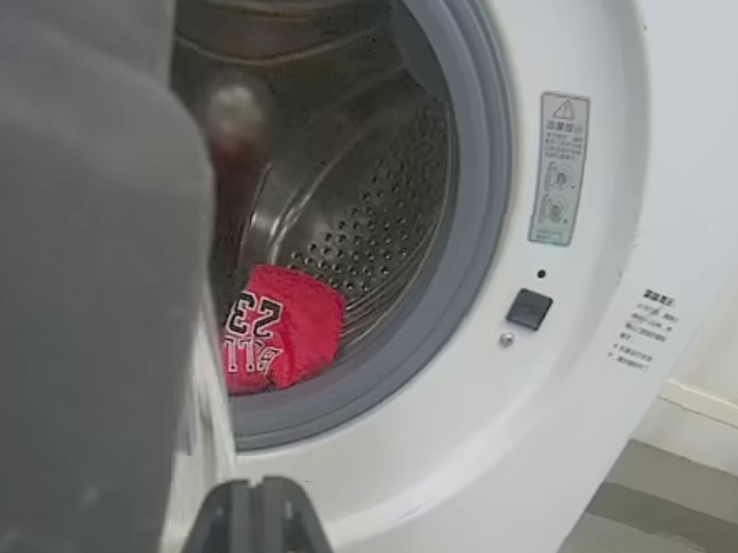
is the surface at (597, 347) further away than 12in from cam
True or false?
True
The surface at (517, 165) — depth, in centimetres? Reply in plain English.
The estimated depth of the surface at (517, 165) from the camera is 50.1cm.
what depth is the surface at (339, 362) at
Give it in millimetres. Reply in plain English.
From where the picture was taken, the surface at (339, 362) is about 571mm away.
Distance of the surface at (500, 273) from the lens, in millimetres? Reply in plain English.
The estimated depth of the surface at (500, 273) from the camera is 518mm.
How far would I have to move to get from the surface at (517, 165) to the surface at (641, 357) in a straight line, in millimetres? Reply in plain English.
From the surface at (517, 165) to the surface at (641, 357) it is 141mm.
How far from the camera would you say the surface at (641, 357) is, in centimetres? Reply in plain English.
The depth of the surface at (641, 357) is 52.4cm.
